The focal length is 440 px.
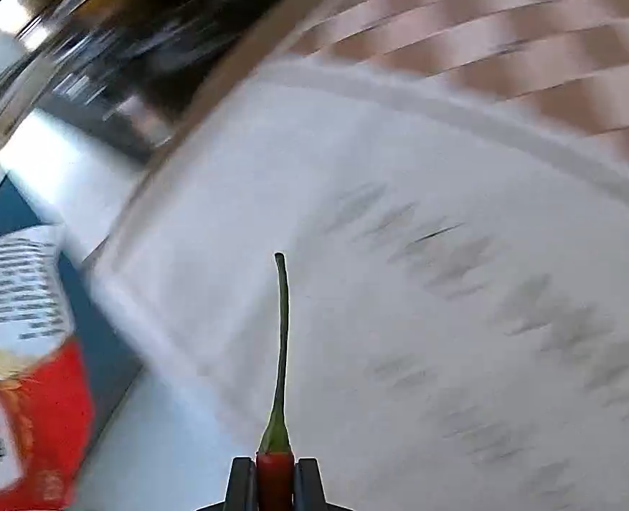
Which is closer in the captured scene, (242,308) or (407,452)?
(407,452)

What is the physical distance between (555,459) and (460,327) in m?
0.069

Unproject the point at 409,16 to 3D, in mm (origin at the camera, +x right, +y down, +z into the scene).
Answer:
(75, -188, 301)

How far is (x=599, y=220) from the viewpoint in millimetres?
170

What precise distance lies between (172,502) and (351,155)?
117.1 cm

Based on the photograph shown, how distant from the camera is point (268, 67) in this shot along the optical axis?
1.136ft

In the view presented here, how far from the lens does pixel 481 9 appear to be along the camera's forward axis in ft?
0.896

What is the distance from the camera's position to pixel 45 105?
0.696m

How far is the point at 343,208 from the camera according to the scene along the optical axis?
24.1 cm

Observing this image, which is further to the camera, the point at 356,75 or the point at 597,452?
the point at 356,75

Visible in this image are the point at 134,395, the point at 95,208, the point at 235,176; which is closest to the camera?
the point at 235,176

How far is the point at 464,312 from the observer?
0.184m

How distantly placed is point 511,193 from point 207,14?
0.389 m

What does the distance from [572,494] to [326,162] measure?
216 millimetres

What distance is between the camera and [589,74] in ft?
0.684

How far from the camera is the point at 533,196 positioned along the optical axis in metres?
0.192

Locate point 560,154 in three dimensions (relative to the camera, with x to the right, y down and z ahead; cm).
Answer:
(12.3, -5.7, 19.5)

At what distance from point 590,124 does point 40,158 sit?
2.205 ft

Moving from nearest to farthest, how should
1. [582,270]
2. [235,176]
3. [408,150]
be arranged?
[582,270], [408,150], [235,176]

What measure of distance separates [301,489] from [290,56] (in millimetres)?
332

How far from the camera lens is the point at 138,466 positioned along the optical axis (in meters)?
1.167

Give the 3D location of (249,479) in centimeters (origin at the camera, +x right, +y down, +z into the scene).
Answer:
(-1.6, 5.4, 9.6)

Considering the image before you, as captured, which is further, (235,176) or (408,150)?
(235,176)
